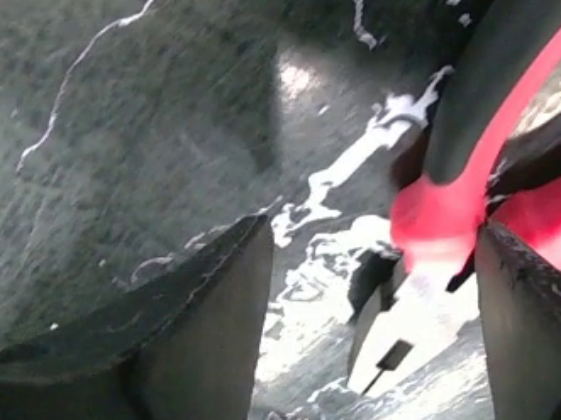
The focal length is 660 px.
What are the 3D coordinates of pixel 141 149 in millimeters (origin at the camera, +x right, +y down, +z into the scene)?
(-32, -15, 163)

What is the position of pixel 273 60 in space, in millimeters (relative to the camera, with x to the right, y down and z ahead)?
(-1, -33, 144)

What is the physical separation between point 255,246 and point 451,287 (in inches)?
2.33

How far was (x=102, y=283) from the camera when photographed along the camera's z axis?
0.195m

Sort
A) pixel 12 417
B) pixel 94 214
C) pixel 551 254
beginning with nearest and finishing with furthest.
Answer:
pixel 12 417
pixel 551 254
pixel 94 214

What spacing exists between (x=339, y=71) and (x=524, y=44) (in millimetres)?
43

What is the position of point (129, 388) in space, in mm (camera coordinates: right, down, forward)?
(-14, 17, 70)

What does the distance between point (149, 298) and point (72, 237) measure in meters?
0.091

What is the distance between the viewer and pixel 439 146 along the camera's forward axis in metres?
0.138

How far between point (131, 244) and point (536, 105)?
0.110 m

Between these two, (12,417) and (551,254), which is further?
(551,254)

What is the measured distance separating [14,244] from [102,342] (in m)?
0.115

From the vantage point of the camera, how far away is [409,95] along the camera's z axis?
0.482 feet

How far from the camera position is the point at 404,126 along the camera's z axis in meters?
0.152

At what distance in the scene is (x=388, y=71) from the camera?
0.143 m

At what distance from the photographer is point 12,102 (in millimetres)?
156

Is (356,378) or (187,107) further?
(356,378)

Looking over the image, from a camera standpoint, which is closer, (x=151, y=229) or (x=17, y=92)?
(x=17, y=92)

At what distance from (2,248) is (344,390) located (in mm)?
112

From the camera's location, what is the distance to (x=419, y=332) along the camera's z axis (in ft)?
0.573

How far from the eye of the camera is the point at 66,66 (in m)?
0.149

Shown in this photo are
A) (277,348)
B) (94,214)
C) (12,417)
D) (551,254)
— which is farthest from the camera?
(277,348)

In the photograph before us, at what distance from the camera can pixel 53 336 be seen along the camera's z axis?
0.285 ft
